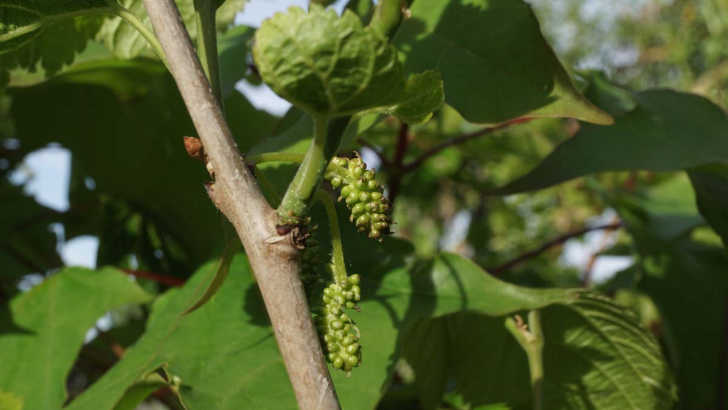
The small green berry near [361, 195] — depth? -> In camera coordinates, the small green berry near [361, 195] has a depth of 0.209 m.
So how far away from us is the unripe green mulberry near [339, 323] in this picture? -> The unripe green mulberry near [339, 323] appears at a camera distance of 0.208 m.
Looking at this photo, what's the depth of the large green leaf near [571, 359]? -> The camera sees the large green leaf near [571, 359] at a depth of 0.329 m.
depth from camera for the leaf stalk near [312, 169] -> From the viewpoint of this photo, the leaf stalk near [312, 169] is 0.198 m away.
